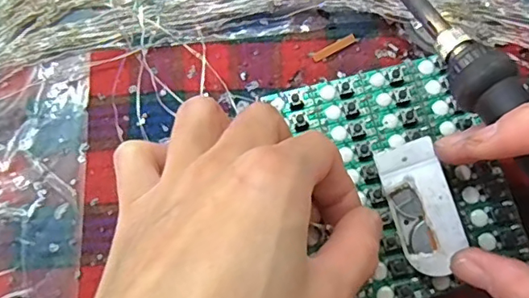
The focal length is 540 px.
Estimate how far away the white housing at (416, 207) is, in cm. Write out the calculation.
Edges: (402, 144), (447, 276)
True size ≈ 5.3 cm
Apparent size = sqrt((447 - 402)^2 + (276 - 144)^2) = 139 px
Distance from the camera = focal length * true size / apparent size = 540 * 5.3 / 139 = 20.6 cm
